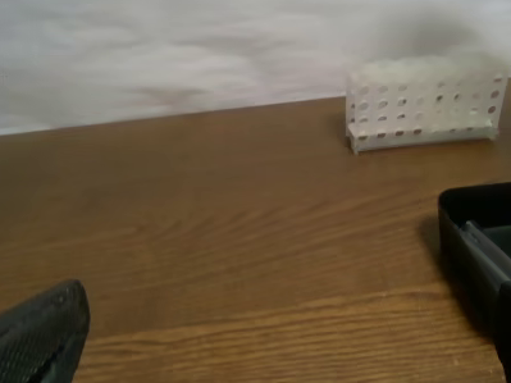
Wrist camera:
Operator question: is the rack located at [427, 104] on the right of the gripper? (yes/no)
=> yes
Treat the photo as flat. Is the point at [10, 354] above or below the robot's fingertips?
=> below
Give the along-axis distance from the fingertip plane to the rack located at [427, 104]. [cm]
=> 38.6 centimeters
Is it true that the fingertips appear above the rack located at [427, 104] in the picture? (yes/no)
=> no
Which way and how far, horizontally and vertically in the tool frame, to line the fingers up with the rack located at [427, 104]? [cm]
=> right 14.9 centimeters / down 8.6 centimeters
